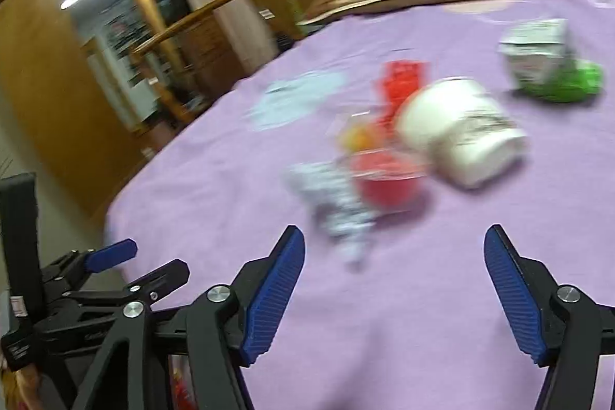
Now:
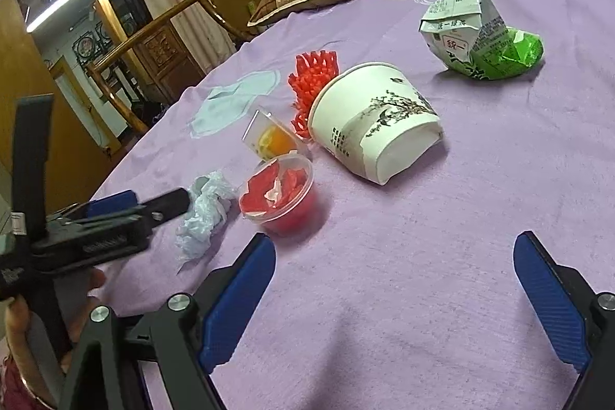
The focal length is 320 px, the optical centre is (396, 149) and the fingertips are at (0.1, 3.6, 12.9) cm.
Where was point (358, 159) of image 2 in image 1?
[449, 164]
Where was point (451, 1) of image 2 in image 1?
[529, 29]
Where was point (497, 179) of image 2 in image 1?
[566, 189]
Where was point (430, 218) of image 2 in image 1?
[511, 220]
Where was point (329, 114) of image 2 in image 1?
[419, 121]
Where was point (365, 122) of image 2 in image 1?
[455, 131]
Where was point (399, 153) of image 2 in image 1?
[486, 161]
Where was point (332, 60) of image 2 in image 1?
[418, 72]
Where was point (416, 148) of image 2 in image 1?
[498, 158]
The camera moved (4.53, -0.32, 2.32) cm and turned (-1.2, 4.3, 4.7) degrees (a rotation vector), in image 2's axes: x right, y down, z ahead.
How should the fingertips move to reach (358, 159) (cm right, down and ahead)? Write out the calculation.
Match in image 1: (449, 164)
Lens distortion: small
Corrected for the turn = (449, 164) rotated by (1.2, -4.3, -4.7) degrees = (425, 154)
Shift in x = 425 - 358 = 67 px
Pixels from centre = 425 - 396 = 29 px
Depth = (focal length * move right - pixels from centre * move ahead) / shift = (320 * 4.53 - 29 * 2.32) / 67 = (1449.6 - 67.28) / 67 = 1382.32 / 67 = 20.6 cm
Right of the camera = (x - centre x) * depth / focal length = (358 - 396) * 20.6 / 320 = -2.4 cm
Down from the camera = (y - centre y) * depth / focal length = (159 - 149) * 20.6 / 320 = 0.6 cm
From the fingertips = (right, down, depth) - fingertips = (-2.4, 0.6, 20.6) - (0.1, 3.6, 12.9) = (-2.5, -3.0, 7.7) cm
Is that point where the fingertips would close? no
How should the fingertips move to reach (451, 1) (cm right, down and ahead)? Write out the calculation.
Match in image 1: (529, 29)
Lens distortion: too large to triangulate
Depth by eye ~ 22.5 cm
Right of the camera ~ 4.3 cm
Down from the camera ~ -11.4 cm
From the fingertips = (right, down, depth) - fingertips = (4.3, -11.4, 22.5) - (0.1, 3.6, 12.9) = (4.2, -15.0, 9.6) cm
Is that point where the fingertips would close? no
